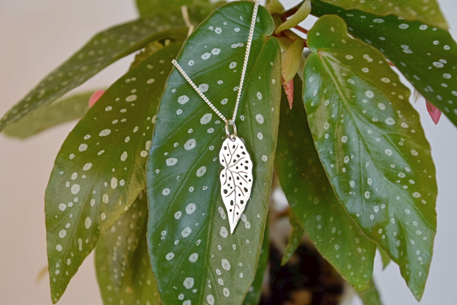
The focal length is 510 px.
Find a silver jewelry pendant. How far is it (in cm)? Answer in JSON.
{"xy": [235, 175], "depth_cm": 18.9}
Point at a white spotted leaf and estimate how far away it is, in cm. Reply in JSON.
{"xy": [371, 145], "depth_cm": 19.6}
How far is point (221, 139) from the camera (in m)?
0.194
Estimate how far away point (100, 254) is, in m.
0.281
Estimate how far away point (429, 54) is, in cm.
20.0
